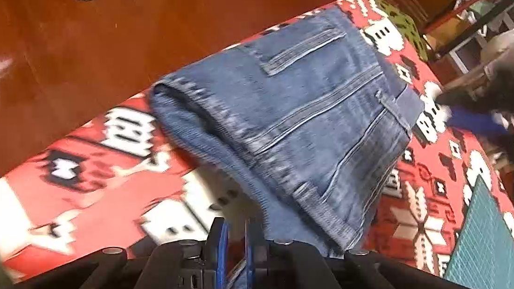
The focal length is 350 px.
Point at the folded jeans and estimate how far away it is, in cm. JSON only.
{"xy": [301, 119], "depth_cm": 24.3}
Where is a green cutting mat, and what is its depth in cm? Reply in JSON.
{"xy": [483, 245], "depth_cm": 36.5}
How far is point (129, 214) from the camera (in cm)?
20.6
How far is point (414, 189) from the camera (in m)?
0.336
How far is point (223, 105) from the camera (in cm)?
22.4
